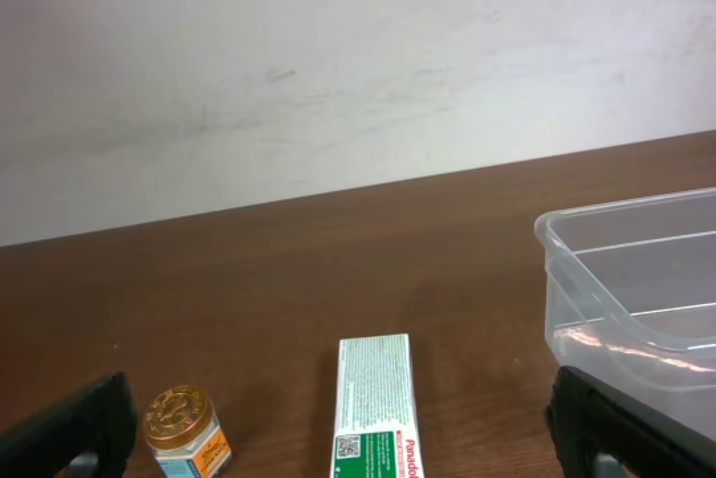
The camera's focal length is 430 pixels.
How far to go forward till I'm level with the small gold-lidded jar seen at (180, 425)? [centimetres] 10.0
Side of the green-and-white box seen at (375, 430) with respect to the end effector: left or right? right
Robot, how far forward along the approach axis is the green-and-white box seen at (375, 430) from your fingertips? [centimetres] 10.3
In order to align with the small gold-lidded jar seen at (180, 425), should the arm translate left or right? left
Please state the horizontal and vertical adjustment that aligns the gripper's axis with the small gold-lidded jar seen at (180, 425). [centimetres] left by 9.3; down by 12.8
